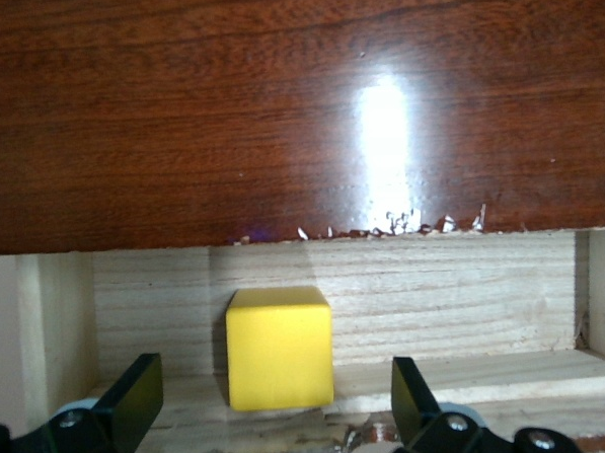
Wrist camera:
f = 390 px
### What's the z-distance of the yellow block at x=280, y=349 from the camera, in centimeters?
It's 18.4 cm away.

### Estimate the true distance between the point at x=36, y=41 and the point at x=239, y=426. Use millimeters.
Straight line: 179 mm.

